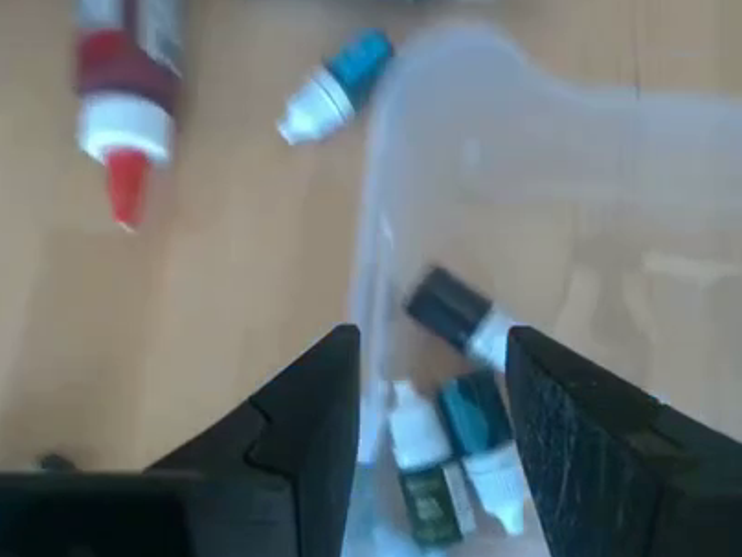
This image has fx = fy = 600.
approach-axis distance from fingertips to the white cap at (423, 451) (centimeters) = 5.0
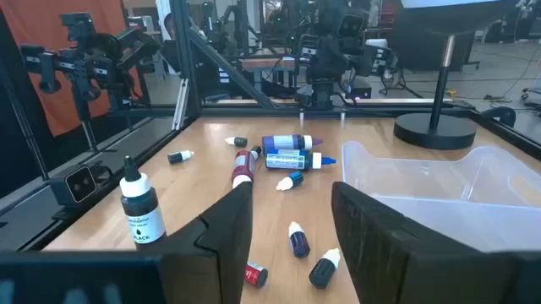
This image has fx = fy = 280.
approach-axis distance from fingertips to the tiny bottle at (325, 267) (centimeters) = 11.6
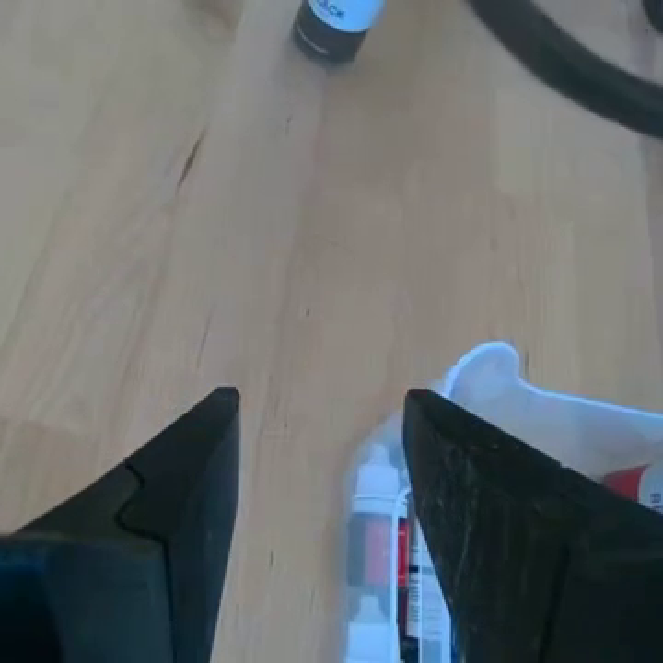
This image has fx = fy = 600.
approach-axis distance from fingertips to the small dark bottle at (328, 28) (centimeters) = 21.6
